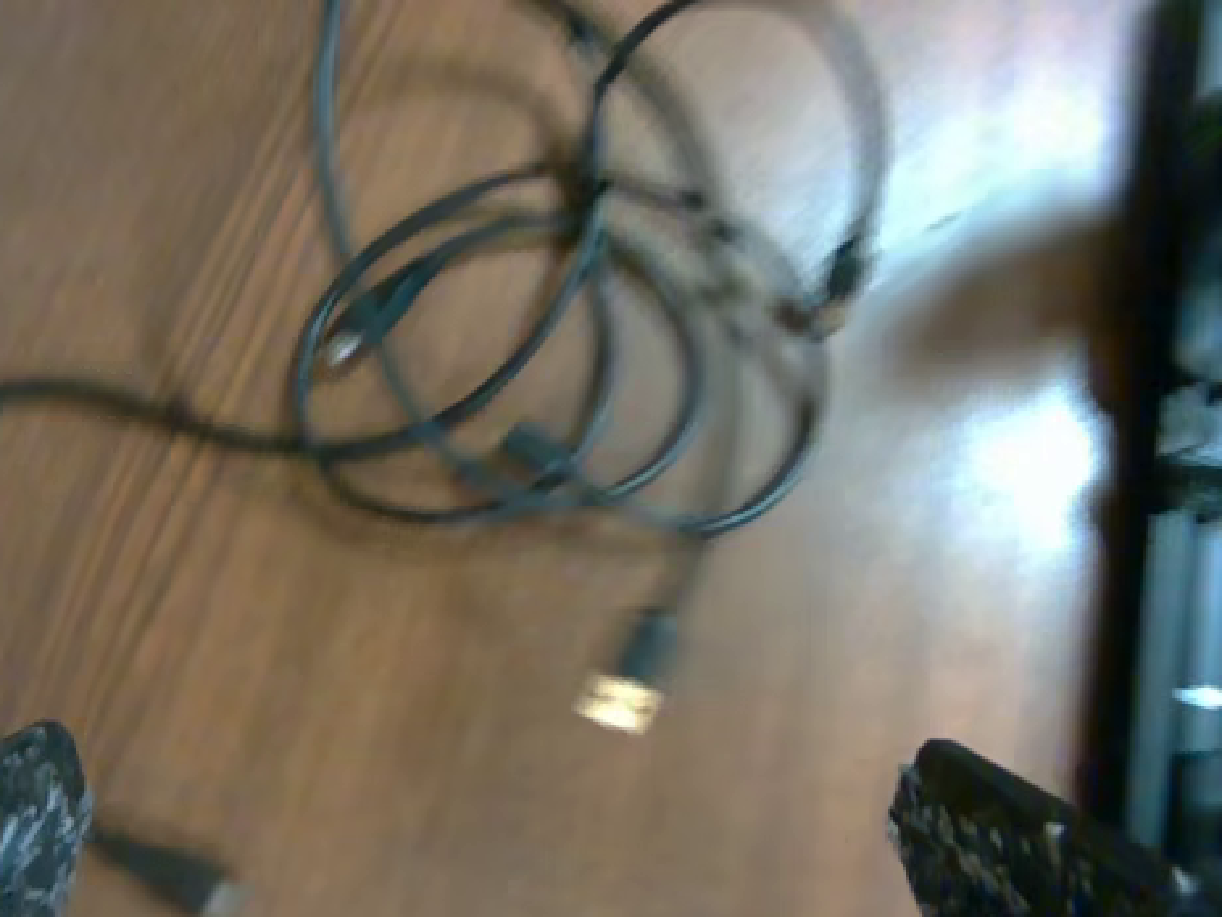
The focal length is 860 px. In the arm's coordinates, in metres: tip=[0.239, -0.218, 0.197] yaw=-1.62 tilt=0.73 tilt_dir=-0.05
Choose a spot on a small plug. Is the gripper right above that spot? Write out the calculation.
Small plug: pixel (622, 696)
Where the gripper would land: (504, 738)
Gap right in the picture ≈ 0.040 m
Gap up in the picture ≈ 0.014 m
Picture right, in the arm's axes = (cos(yaw), sin(yaw)) = (cos(-1.62), sin(-1.62)) = (-0.049, -0.999)
Picture up, in the arm's axes = (-sin(yaw), cos(yaw)) = (0.999, -0.049)
Move = gap right × picture right + gap up × picture up = 0.040 × (-0.049, -0.999) + 0.014 × (0.999, -0.049) = (0.012, -0.041) m
Target = tip + move = (0.239, -0.218) + (0.012, -0.041) = (0.251, -0.259) m
Length of the move = √(0.012² + (-0.041)²) = 0.043 m
Lined up (within 0.02 m)? 0.043 ≥ 0.02, so no
